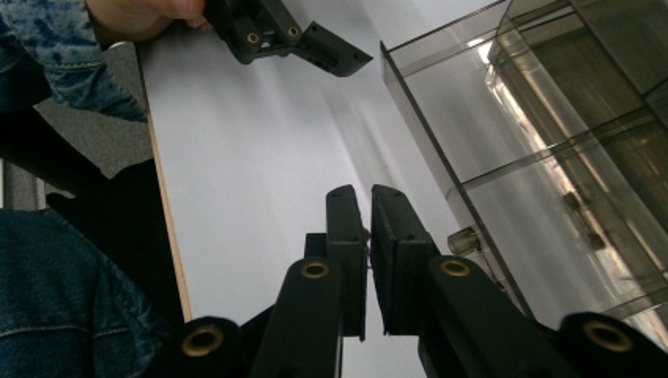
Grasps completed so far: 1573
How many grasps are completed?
1573 grasps
Roughly how far is the spot at pixel (59, 248) from the small knob seen at (463, 238) in the actual scene?
About 11.5 inches.
Camera-to-spot at pixel (63, 352) range?
8.2 inches, roughly.
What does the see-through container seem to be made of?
Clear, tinted plastic
Depth estimate for the spot at pixel (408, 156), please.
Somewhere near 8.3 inches.
Could you estimate how far the small knob seen at (463, 238) is from the camera?
Around 5.7 inches.
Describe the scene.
A black gripper points over a white tabletop, with a transparent compartmented container on the right. At the upper left, a person's hand holds another black mechanical part. Denim clothing and a grey floor are visible on the left.
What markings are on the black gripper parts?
They have round, brass-colored rings set into the black surface.
